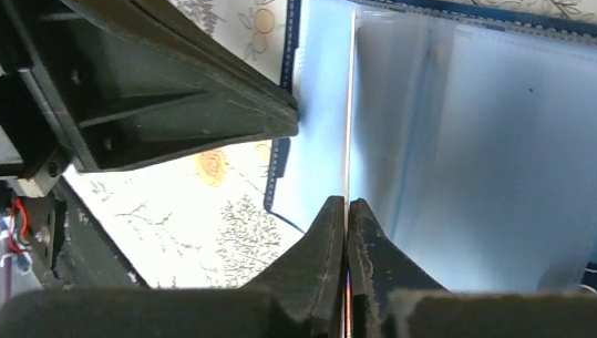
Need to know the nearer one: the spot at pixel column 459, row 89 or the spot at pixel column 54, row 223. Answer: the spot at pixel column 459, row 89
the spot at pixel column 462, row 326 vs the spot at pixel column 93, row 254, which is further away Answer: the spot at pixel column 93, row 254
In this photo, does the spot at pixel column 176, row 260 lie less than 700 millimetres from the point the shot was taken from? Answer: yes
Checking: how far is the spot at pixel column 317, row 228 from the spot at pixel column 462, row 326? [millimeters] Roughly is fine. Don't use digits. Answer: eighty-one millimetres
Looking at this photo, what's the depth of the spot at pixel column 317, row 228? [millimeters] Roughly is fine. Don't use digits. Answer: one hundred twelve millimetres
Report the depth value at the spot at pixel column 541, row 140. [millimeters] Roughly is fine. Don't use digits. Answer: one hundred twenty millimetres
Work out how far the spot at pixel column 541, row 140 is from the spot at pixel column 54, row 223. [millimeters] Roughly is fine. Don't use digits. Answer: three hundred ninety-two millimetres
